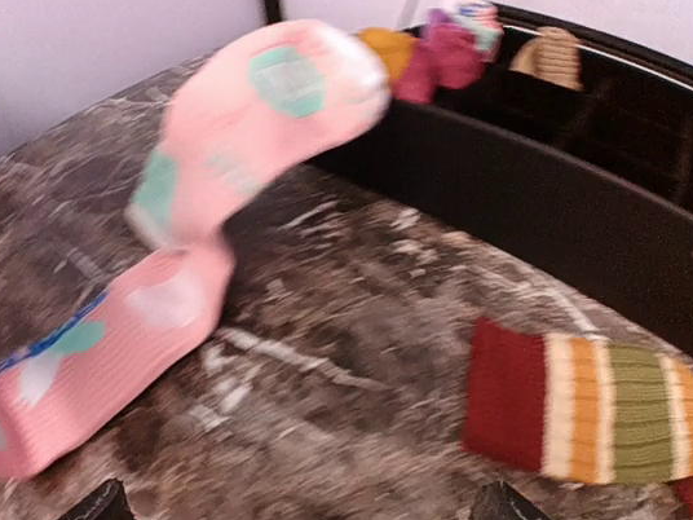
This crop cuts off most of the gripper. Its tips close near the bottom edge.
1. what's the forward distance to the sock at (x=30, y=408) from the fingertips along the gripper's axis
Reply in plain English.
To be level with the sock at (x=30, y=408), the gripper must still advance 8.7 centimetres.
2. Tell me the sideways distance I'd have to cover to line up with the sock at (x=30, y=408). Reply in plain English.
The TCP must translate sideways to align with the sock at (x=30, y=408), by 14.5 centimetres to the left.
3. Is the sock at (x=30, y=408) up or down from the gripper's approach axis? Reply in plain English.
In the end effector's frame, the vertical direction toward the sock at (x=30, y=408) is down.
